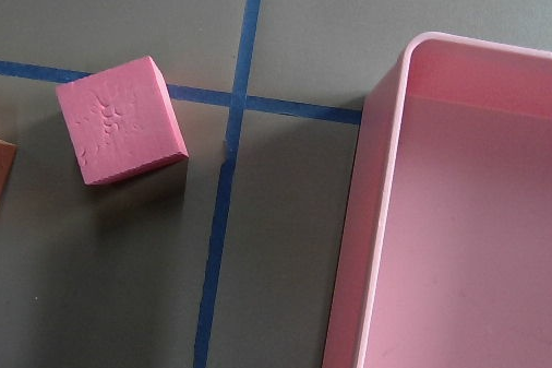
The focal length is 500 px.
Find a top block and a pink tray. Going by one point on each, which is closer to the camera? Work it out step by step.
Top block: pixel (118, 108), depth ≈ 29.9 cm
Pink tray: pixel (451, 324), depth ≈ 34.7 cm
Comparison: 29.9 < 34.7
Closer: top block
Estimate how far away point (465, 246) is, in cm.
34.9
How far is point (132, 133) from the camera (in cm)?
29.9
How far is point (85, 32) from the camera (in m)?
0.360
